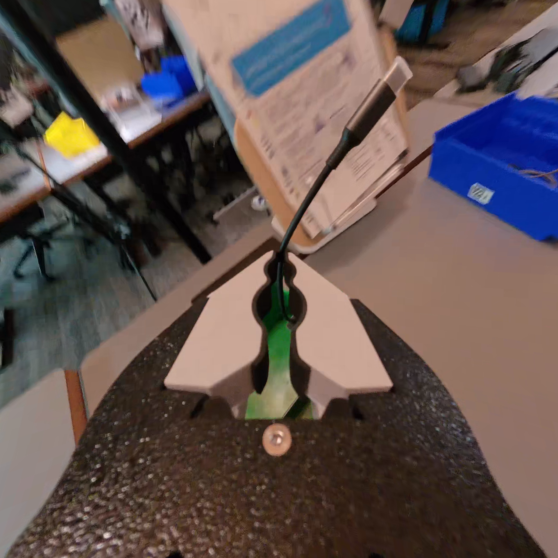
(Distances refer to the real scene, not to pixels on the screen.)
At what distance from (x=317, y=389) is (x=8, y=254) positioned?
3.424 meters

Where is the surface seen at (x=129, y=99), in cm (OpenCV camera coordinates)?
(-80.6, -96.7, 126.0)

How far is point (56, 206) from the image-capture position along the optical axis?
8.187 feet

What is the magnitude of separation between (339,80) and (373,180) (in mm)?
170

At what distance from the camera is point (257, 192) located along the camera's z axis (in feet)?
6.189

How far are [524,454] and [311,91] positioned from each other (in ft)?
1.863

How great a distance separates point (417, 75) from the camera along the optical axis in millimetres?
2256

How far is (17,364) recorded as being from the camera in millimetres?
1542

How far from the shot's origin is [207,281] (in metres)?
0.564

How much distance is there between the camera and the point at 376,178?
447 millimetres

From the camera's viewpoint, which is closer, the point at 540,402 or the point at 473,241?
the point at 540,402

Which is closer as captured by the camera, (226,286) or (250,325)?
(250,325)

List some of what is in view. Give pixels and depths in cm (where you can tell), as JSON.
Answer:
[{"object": "blue bin", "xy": [498, 169], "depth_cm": 41.6}, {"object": "thin black usb-c cable", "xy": [305, 205]}, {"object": "stand", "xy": [302, 121], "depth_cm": 36.1}, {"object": "grey-brown table", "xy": [423, 302], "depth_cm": 41.9}]

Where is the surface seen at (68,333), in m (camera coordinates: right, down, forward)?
(-1.415, 0.367, 1.576)

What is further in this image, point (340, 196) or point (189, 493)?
point (340, 196)

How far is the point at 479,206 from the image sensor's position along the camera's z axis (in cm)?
49.1

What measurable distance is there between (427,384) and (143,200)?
2648mm

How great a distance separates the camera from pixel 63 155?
4.045 feet
